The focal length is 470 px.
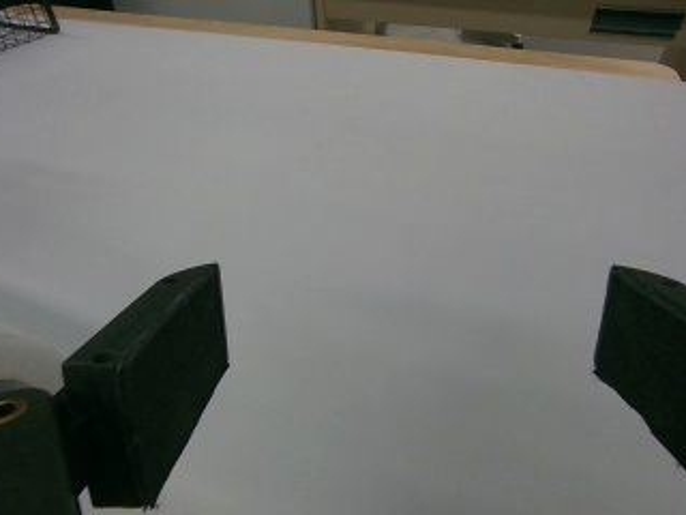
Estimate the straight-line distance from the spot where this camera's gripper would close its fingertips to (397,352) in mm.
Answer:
69

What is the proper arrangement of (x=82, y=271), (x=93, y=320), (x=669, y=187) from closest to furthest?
(x=93, y=320), (x=82, y=271), (x=669, y=187)

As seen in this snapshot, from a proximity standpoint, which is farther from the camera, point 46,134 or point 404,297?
point 46,134

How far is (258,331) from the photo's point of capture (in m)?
0.184

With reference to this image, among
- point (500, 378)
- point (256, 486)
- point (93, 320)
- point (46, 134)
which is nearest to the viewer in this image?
point (256, 486)

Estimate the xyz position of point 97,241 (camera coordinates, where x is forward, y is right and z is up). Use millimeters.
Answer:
(230, -117, 8)

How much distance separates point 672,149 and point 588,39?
116.3 cm

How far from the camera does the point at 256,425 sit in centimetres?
15.5

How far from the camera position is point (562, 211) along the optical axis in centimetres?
23.3

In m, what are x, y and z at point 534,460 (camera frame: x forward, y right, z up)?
(0.141, 0.060, -0.063)

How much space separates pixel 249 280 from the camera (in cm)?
20.5

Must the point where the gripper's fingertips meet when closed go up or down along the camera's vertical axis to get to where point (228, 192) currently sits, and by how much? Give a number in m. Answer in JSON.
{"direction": "up", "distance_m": 0.042}

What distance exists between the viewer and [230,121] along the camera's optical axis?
0.319 metres

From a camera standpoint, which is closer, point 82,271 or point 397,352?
point 397,352

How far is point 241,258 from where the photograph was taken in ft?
0.710

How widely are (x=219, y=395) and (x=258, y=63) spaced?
318 millimetres

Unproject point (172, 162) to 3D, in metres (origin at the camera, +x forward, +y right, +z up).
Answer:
(0.282, -0.101, 0.057)

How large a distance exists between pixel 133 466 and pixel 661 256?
226 mm

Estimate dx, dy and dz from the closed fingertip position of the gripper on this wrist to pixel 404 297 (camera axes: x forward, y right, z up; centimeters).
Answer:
(8.2, 1.0, -1.0)

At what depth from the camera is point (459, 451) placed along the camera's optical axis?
0.144 metres

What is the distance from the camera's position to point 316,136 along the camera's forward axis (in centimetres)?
29.9

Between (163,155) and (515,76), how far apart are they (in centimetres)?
27.0

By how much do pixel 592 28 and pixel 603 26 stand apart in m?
0.026

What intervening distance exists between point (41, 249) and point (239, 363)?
124mm

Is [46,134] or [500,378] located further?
[46,134]

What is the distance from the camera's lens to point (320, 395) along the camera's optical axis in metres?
0.162

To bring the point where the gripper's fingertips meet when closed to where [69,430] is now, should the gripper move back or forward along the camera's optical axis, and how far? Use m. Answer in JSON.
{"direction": "back", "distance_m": 0.049}
